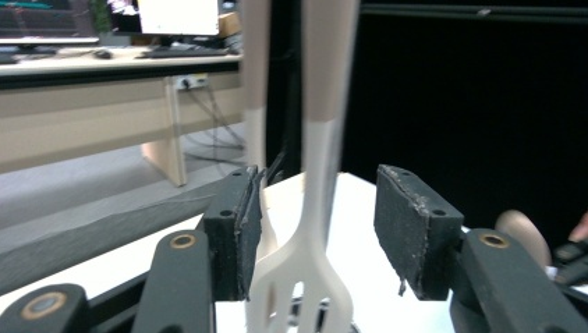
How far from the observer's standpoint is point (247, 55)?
0.564 feet

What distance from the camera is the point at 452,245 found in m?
0.074

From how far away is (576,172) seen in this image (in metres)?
0.937

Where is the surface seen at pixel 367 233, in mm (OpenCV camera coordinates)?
(123, 113, 510)

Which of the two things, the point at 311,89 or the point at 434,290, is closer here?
the point at 434,290

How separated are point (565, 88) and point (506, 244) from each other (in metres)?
1.160

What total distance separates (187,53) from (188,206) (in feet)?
2.745

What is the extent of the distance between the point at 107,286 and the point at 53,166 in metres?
2.060

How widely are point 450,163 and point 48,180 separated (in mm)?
2191

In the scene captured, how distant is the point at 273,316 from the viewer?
0.214m

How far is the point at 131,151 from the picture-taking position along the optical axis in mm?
2221

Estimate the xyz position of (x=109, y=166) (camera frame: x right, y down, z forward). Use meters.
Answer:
(-1.241, 0.001, 2.007)

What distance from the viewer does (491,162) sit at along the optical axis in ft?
3.584

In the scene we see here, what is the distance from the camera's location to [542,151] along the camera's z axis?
0.979 m

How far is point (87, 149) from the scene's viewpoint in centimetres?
140.6

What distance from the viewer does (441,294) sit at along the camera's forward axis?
3.06 inches

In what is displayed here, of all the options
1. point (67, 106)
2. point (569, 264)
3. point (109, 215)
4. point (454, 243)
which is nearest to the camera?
point (454, 243)

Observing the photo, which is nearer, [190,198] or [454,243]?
[454,243]

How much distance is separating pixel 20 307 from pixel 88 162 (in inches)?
94.86

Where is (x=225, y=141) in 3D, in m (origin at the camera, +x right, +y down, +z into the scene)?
(-0.535, -0.194, 2.337)

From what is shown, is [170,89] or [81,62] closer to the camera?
[81,62]

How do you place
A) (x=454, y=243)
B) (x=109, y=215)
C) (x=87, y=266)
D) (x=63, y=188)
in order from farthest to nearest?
(x=63, y=188) → (x=109, y=215) → (x=87, y=266) → (x=454, y=243)

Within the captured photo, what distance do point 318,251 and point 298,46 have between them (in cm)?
136.7
